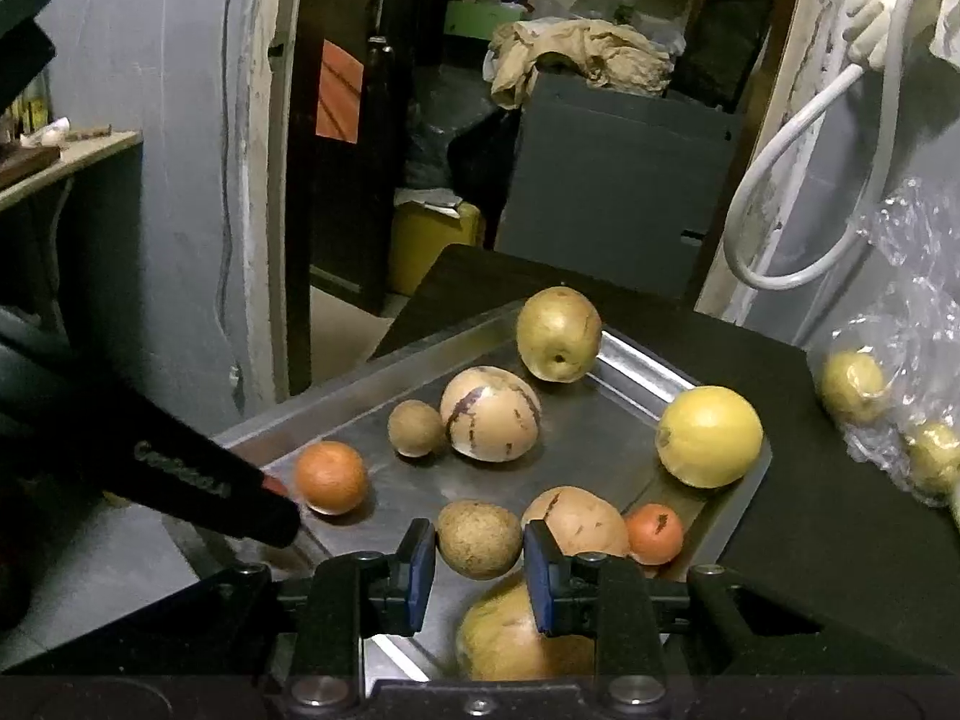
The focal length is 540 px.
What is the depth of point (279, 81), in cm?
65.2
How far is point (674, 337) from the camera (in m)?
0.42
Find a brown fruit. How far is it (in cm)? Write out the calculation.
Location: (478, 537)
Opposite edges: (478, 500), (478, 580)
Span in pixels = 580 − 500 = 80 px
True span ≈ 2.3 cm
Depth = focal length × true span ÷ span in pixels = 540 × 2.3 ÷ 80 = 15.5 cm
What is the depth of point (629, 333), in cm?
40.9
